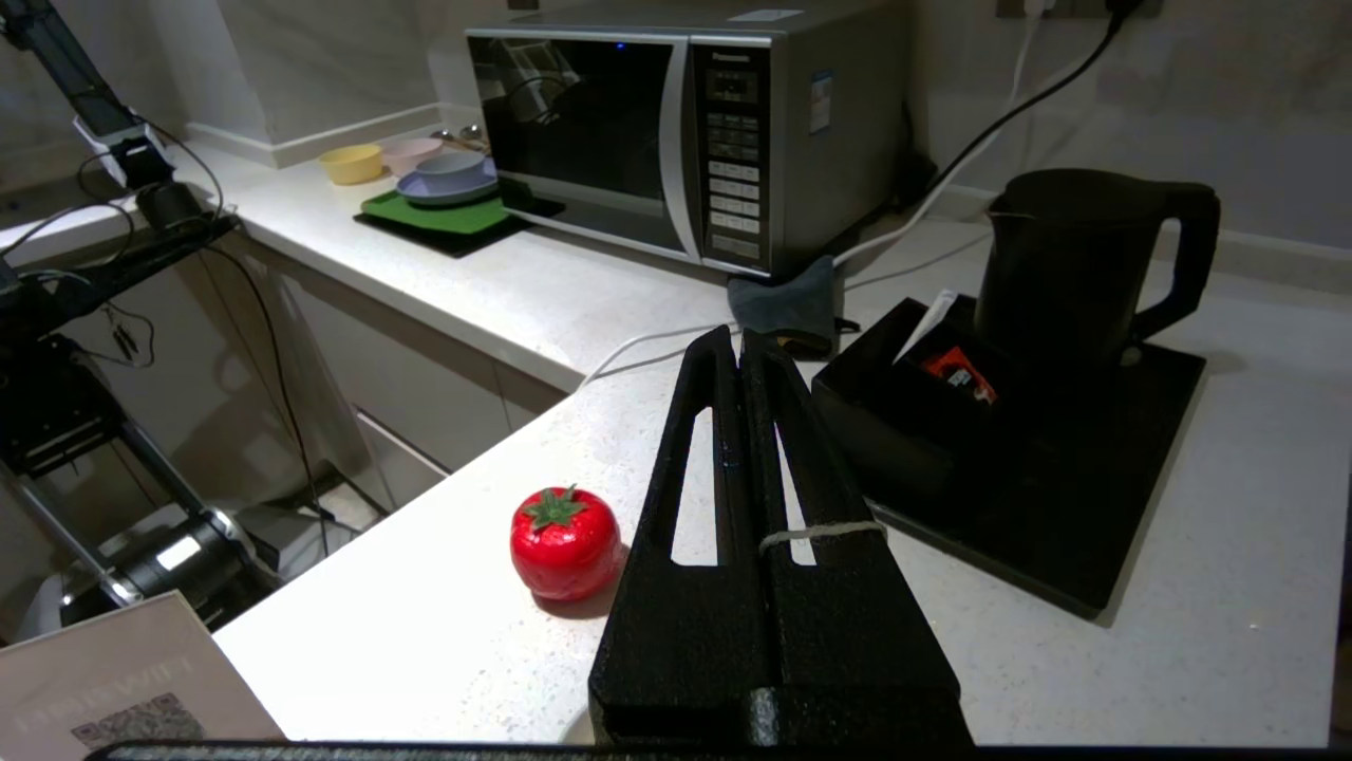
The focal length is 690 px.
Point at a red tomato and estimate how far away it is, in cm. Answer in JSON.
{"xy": [562, 542], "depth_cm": 44.8}
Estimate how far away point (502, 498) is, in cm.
56.9
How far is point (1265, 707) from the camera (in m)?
0.392
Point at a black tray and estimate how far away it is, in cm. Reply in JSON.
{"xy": [1100, 529], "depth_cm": 49.1}
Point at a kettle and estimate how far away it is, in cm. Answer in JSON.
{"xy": [1076, 275], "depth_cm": 54.3}
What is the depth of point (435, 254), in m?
0.993
